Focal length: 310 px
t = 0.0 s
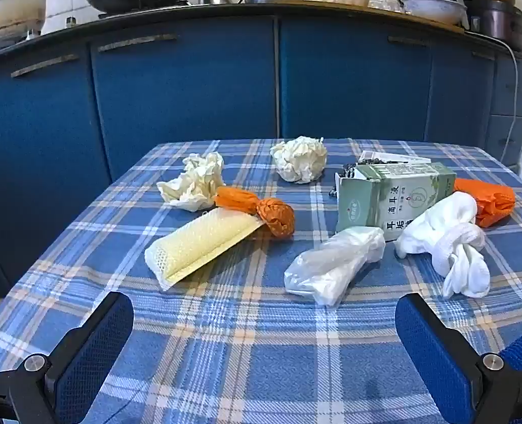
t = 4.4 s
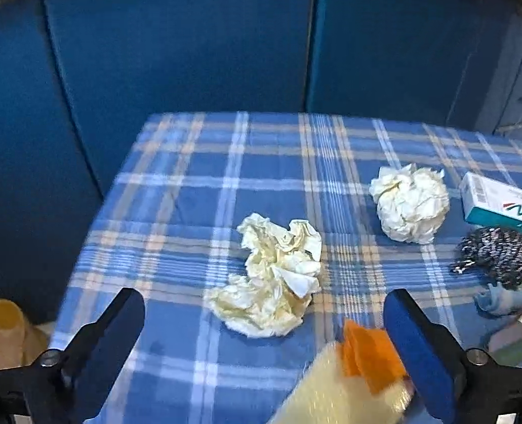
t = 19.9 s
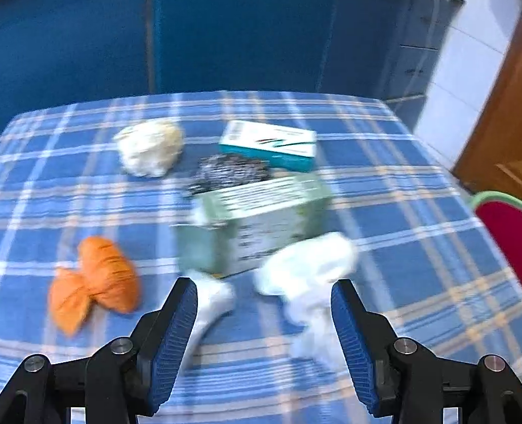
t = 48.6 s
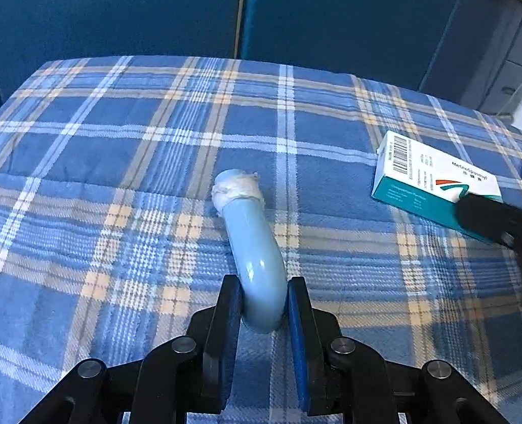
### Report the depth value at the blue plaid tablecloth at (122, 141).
The blue plaid tablecloth at (122, 141) sits about 7.0 inches away.

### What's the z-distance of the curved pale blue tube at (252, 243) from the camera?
Close to 4.6 inches.

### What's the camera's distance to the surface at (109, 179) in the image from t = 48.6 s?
About 6.2 inches.

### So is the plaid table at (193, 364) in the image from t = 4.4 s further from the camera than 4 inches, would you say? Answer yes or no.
yes

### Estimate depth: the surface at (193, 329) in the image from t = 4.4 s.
The surface at (193, 329) in the image from t = 4.4 s sits about 6.7 inches away.

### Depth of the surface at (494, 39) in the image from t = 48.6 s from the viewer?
Depth: 22.6 inches.

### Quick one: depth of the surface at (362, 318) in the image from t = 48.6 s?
Approximately 5.0 inches.

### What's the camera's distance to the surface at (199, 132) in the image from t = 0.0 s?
The depth is 24.2 inches.

